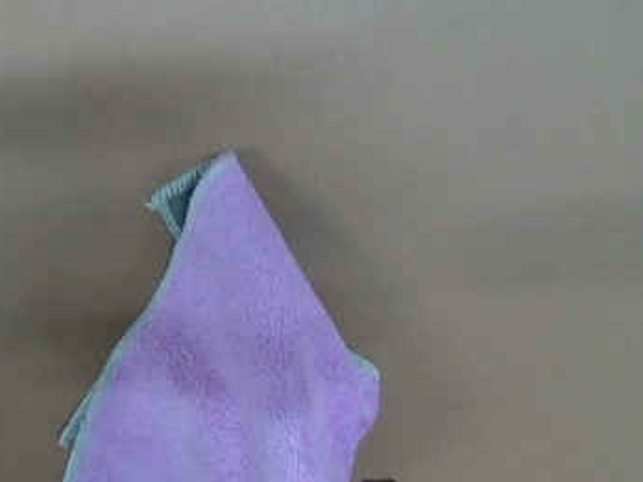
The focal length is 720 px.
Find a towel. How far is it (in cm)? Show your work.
Location: (224, 418)
Opposite edges: (127, 332), (376, 409)
Size in the image = √((376 - 127)² + (409 - 332)²) = 261 px
Actual size ≈ 11.0 cm
Depth = focal length × actual size / size in the image = 720 × 11.0 / 261 = 30.3 cm
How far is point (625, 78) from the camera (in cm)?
26.7
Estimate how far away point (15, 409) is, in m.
0.322
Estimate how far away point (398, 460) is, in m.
0.325
